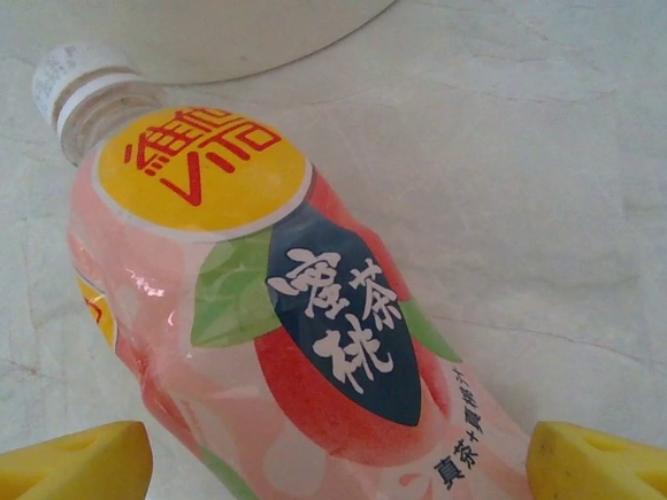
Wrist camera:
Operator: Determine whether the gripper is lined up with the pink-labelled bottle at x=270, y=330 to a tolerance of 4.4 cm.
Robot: Yep.
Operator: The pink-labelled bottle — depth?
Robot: 8.3 cm.
